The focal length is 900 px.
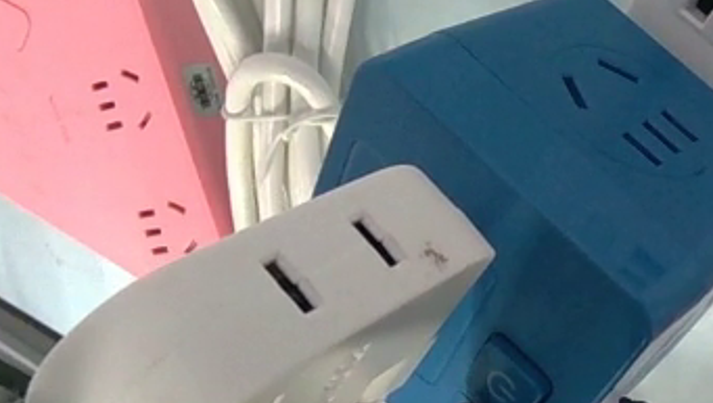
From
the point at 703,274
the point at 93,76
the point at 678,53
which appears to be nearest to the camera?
the point at 703,274

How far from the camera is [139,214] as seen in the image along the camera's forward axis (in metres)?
0.318

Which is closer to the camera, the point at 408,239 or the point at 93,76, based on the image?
the point at 408,239

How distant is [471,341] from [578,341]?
19 mm

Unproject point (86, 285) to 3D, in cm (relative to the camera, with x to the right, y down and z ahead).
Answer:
(-12.0, 4.0, 44.8)

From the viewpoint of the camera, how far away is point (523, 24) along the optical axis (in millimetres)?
152

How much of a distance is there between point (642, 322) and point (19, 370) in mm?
476

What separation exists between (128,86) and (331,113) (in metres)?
0.079

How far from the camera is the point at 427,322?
0.116 meters

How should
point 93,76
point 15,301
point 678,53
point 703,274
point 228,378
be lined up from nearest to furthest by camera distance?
point 228,378
point 703,274
point 678,53
point 93,76
point 15,301

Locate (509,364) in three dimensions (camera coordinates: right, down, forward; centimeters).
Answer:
(2.2, 2.4, 13.1)

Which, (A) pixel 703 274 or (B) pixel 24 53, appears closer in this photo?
(A) pixel 703 274

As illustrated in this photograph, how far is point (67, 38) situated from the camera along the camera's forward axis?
1.027 ft

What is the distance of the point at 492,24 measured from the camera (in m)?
0.149

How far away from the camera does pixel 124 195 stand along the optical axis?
1.049 ft

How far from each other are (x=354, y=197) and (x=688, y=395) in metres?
0.148

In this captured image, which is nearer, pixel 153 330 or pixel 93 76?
pixel 153 330

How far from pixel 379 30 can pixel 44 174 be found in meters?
0.141

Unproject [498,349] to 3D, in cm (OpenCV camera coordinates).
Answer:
(2.1, 2.2, 13.1)

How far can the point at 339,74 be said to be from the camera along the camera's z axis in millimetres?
260

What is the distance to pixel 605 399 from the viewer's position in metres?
0.126

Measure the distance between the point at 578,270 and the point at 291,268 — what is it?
4.2cm

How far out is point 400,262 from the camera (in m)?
0.106
